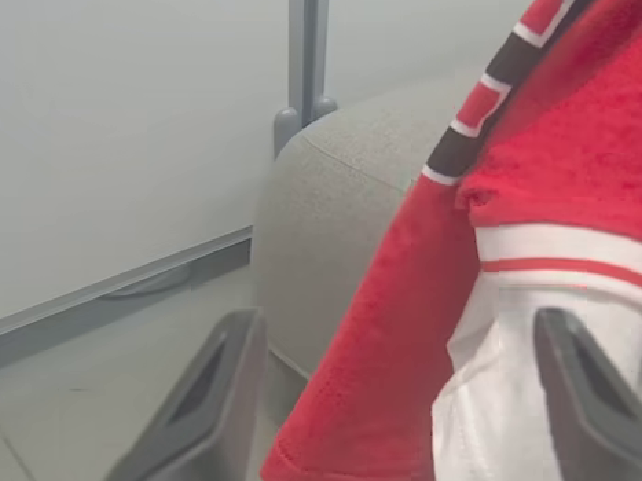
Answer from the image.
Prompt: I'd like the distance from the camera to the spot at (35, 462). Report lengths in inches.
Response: 28.1 inches.

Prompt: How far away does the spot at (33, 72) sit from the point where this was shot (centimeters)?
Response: 70.9 centimeters.

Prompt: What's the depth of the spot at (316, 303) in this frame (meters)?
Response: 0.604 meters.

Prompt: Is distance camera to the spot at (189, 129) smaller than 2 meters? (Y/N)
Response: Y.

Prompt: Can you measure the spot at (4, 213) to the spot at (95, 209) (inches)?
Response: 3.9 inches.

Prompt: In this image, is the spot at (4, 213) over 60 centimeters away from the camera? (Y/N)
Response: Y.

